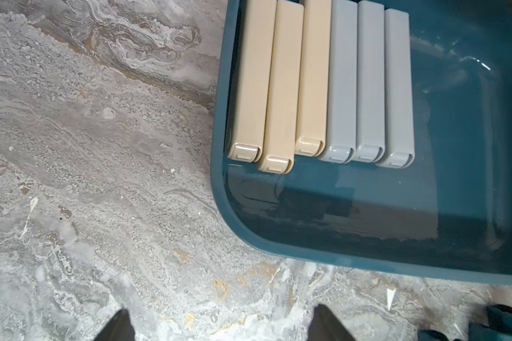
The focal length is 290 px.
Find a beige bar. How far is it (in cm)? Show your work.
Pixel: (259, 10)
Endpoints: (238, 71), (269, 74)
Apparent size = sqrt((269 - 238)^2 + (74 - 71)^2) = 31 px
Physical size: about 2.6 cm
Distance = focal length * physical size / apparent size = 290 * 2.6 / 31 = 24.3 cm
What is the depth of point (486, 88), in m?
0.325
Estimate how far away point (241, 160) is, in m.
0.241
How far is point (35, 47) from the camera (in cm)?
23.9
